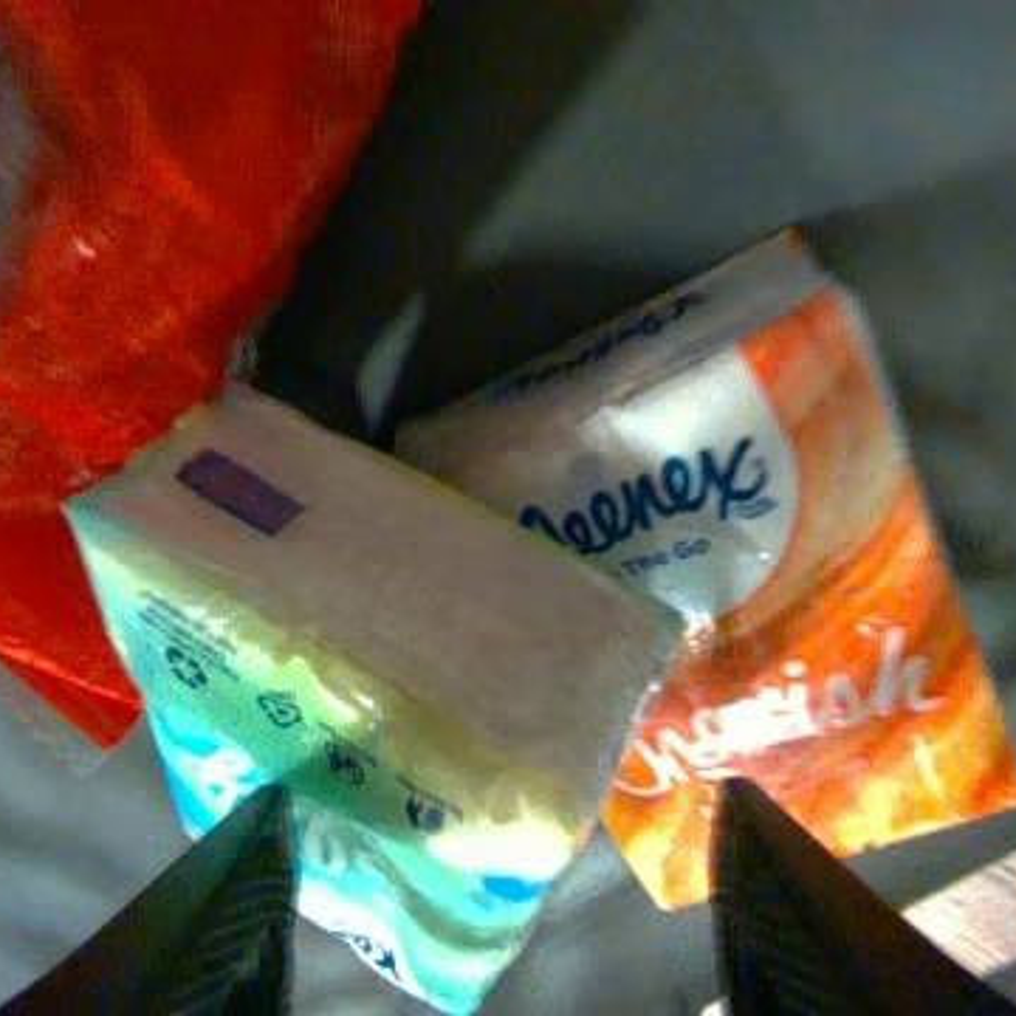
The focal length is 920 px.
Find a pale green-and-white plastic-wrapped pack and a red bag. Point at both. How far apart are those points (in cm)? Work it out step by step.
Pale green-and-white plastic-wrapped pack: pixel (390, 661), depth ≈ 7.5 cm
Red bag: pixel (210, 100), depth ≈ 6.6 cm
Gap across the image ≈ 4.4 cm
Depth gap = 7.5 − 6.6 = 0.9 cm
Straight-line distance = √(gap across the image² + depth gap²) = √(4.4² + 0.9²) = 4.5 cm
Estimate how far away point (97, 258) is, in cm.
6.9
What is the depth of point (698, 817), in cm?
11.1
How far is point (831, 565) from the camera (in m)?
0.090
